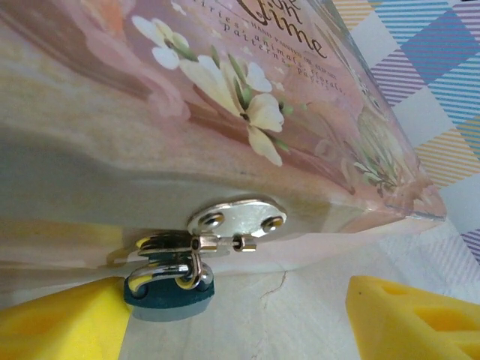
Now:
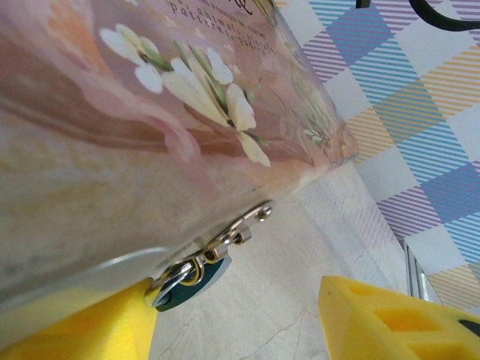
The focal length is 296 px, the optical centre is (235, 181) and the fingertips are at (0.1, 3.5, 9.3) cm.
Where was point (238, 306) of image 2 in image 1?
[305, 343]
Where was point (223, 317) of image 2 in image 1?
[290, 351]
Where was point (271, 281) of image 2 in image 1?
[339, 318]
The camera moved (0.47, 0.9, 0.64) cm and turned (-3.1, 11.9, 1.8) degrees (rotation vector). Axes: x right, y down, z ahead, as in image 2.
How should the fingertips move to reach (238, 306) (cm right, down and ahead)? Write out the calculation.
Same point in image 1: (305, 343)
Lens distortion: small
With the camera's turn undone = (305, 343) rotated by (3.1, -11.9, -1.8) degrees = (246, 317)
Parallax in y = 317 - 306 = 11 px
Pixels from centre = 317 - 181 = 136 px
Depth = (focal length * move down - pixels from centre * move ahead) / parallax = (296 * 0.9 - 136 * 0.64) / 11 = (266.4 - 87.04) / 11 = 179.36 / 11 = 16.3 cm
Right of the camera = (x - centre x) * depth / focal length = (238 - 235) * 16.3 / 296 = 0.2 cm
Down from the camera = (y - centre y) * depth / focal length = (306 - 181) * 16.3 / 296 = 6.9 cm
From the fingertips = (right, down, depth) - fingertips = (0.2, 6.9, 16.3) - (0.1, 3.5, 9.3) = (0.1, 3.4, 7.0) cm
Is that point where the fingertips would close? no
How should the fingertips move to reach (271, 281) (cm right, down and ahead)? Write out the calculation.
Same point in image 1: (339, 318)
Lens distortion: small
With the camera's turn undone = (339, 318) rotated by (3.1, -11.9, -1.8) degrees = (276, 291)
Parallax in y = 291 - 281 = 10 px
Pixels from centre = 291 - 181 = 110 px
Depth = (focal length * move down - pixels from centre * move ahead) / parallax = (296 * 0.9 - 110 * 0.64) / 10 = (266.4 - 70.4) / 10 = 196 / 10 = 19.6 cm
Right of the camera = (x - centre x) * depth / focal length = (271 - 235) * 19.6 / 296 = 2.4 cm
Down from the camera = (y - centre y) * depth / focal length = (281 - 181) * 19.6 / 296 = 6.6 cm
From the fingertips = (right, down, depth) - fingertips = (2.4, 6.6, 19.6) - (0.1, 3.5, 9.3) = (2.3, 3.1, 10.3) cm
Is that point where the fingertips would close? no
